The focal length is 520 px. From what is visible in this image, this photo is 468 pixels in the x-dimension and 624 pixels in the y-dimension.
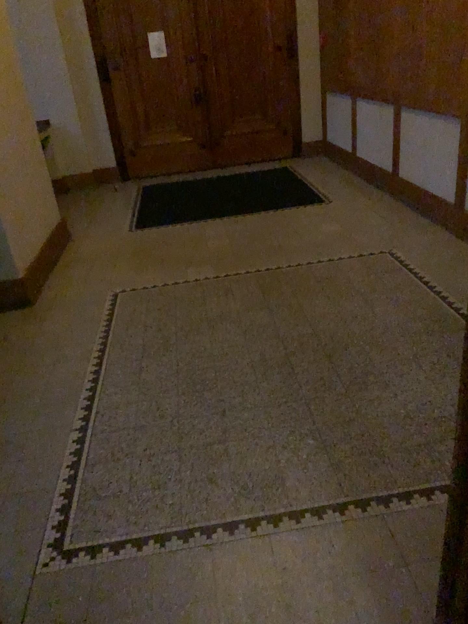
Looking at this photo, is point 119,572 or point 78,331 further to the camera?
point 78,331

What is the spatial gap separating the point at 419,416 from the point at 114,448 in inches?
52.1

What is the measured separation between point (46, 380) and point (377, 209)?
3.43 m

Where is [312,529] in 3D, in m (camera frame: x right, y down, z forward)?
(0.27, 0.76, 1.78)

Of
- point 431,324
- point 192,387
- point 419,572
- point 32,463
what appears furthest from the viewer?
point 431,324

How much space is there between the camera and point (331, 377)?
2.57m

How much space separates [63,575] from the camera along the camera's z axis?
68.1 inches

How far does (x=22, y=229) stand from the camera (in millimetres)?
3883

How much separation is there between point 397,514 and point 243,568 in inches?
21.9

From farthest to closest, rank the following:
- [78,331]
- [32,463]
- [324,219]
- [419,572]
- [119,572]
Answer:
[324,219] → [78,331] → [32,463] → [119,572] → [419,572]

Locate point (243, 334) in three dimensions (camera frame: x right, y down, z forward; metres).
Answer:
(0.06, 0.17, 3.07)

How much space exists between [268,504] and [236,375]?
0.88 m

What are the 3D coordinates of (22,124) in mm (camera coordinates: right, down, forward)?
(-1638, -1405, 4047)

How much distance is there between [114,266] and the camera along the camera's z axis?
435 centimetres

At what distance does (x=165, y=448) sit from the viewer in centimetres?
224

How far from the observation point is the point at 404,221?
15.0 ft

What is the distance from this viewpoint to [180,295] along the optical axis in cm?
367

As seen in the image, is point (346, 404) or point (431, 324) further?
point (431, 324)

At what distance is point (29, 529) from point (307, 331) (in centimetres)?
174

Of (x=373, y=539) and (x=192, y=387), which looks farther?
(x=192, y=387)

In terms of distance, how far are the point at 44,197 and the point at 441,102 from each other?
3.24m

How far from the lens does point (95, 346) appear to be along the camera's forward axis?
3.14 meters

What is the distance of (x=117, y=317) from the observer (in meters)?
3.46
